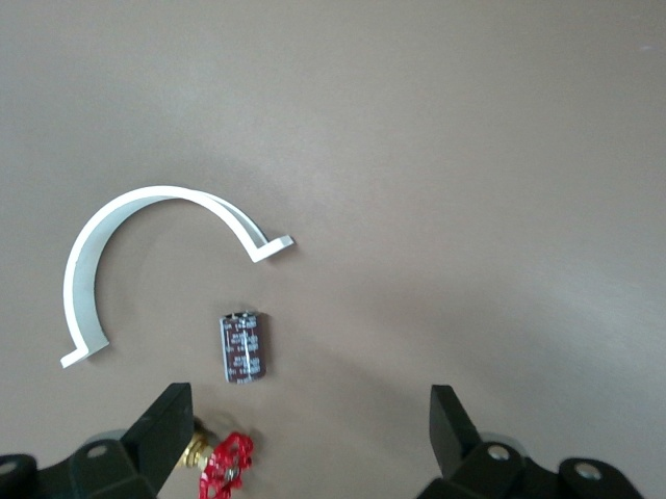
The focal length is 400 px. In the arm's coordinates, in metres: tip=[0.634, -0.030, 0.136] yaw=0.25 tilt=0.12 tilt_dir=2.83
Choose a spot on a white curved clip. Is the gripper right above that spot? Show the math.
White curved clip: at (84, 326)
Spot straight below the gripper: (342, 332)
Error right in the image ≈ -0.197 m
Error up in the image ≈ 0.007 m
Image right, in the arm's axes = (cos(yaw), sin(yaw)) = (cos(0.25), sin(0.25)) = (0.969, 0.247)
Image up, in the arm's axes = (-sin(yaw), cos(yaw)) = (-0.247, 0.969)
Move = error right * image right + error up * image up = -0.197 * (0.969, 0.247) + 0.007 * (-0.247, 0.969) = (-0.193, -0.042) m
Goal = tip + move = (0.634, -0.030) + (-0.193, -0.042) = (0.441, -0.072) m
Length of the move = sqrt((-0.193)^2 + (-0.042)^2) = 0.198 m
Lined up (within 0.02 m)? 0.198 >= 0.02, so no
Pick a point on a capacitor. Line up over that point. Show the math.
Capacitor: at (239, 327)
Spot straight below the gripper: (342, 332)
Error right in the image ≈ -0.071 m
Error up in the image ≈ 0.008 m
Image right, in the arm's axes = (cos(yaw), sin(yaw)) = (cos(0.25), sin(0.25)) = (0.969, 0.247)
Image up, in the arm's axes = (-sin(yaw), cos(yaw)) = (-0.247, 0.969)
Move = error right * image right + error up * image up = -0.071 * (0.969, 0.247) + 0.008 * (-0.247, 0.969) = (-0.071, -0.010) m
Goal = tip + move = (0.634, -0.030) + (-0.071, -0.010) = (0.563, -0.040) m
Length of the move = sqrt((-0.071)^2 + (-0.010)^2) = 0.072 m
Already lined up (within 0.02 m)? 0.072 >= 0.02, so no
